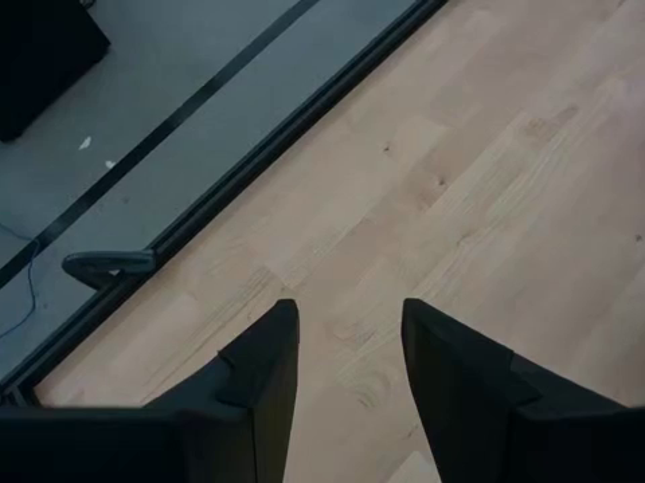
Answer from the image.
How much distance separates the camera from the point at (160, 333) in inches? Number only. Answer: 16.9
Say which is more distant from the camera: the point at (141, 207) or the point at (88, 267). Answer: point at (141, 207)
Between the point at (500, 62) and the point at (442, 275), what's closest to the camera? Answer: point at (442, 275)
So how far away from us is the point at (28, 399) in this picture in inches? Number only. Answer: 16.2
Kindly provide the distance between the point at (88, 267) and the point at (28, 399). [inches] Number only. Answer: 5.4
